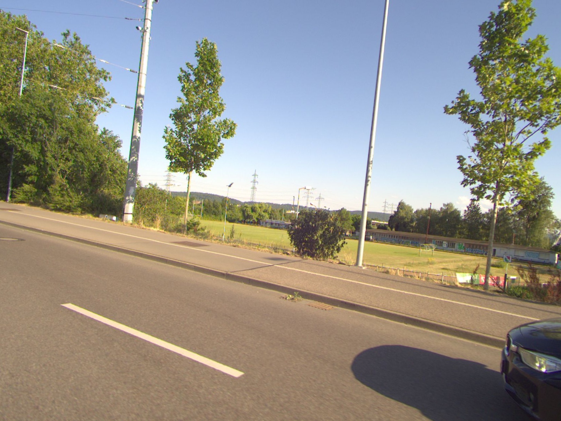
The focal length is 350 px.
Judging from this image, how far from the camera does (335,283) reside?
8211 mm

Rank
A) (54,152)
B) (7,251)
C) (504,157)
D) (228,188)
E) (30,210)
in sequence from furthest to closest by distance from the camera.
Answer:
1. (228,188)
2. (54,152)
3. (30,210)
4. (504,157)
5. (7,251)

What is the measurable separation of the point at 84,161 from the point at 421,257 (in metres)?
62.4

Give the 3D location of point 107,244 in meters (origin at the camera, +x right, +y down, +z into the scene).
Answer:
(-5.28, 1.01, 10.84)

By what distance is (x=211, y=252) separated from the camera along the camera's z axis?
37.3ft

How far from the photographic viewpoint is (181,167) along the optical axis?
53.4 feet

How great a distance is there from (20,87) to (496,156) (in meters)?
31.0

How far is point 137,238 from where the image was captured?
1309 centimetres

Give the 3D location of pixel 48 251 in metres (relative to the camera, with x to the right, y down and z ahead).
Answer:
(-5.76, 0.98, 8.90)

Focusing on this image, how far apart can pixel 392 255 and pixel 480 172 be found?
59488mm

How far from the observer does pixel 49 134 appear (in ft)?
79.7

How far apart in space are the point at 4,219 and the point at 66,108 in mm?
17821

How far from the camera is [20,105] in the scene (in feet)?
76.8

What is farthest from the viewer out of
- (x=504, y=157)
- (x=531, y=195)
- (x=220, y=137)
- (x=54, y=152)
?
(x=54, y=152)

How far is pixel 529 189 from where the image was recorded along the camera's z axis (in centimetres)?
1021

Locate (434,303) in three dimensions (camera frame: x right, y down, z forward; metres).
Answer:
(3.23, 1.88, 7.03)

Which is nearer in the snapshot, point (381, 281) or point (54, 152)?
point (381, 281)

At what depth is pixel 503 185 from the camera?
10430 millimetres

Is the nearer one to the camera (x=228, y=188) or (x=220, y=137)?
(x=220, y=137)

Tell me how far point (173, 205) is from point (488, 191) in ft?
69.9

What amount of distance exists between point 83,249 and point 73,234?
2.92 meters

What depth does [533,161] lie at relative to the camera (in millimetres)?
10229

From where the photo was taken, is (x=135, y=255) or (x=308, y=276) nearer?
(x=308, y=276)
